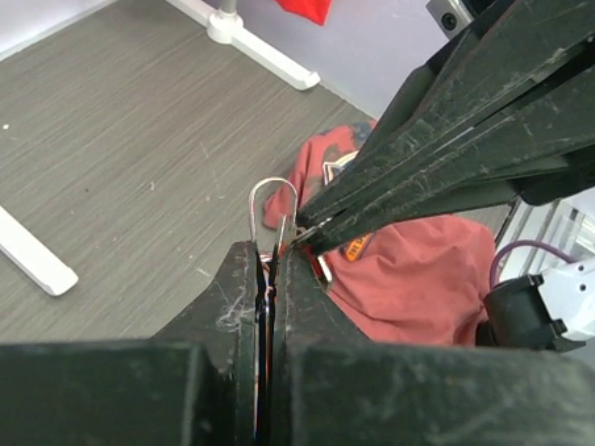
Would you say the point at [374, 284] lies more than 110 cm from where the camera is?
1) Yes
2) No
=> 2
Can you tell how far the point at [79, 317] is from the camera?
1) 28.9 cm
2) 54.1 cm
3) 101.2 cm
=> 2
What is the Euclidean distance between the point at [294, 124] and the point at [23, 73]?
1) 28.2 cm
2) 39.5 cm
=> 2
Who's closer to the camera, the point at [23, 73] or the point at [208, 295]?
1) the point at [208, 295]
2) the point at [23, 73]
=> 1
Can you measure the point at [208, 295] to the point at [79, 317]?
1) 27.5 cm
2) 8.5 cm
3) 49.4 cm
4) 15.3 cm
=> 3
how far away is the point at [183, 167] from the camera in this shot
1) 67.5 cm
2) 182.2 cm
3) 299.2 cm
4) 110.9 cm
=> 1
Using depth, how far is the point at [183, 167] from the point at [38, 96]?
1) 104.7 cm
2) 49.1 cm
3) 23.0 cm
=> 3
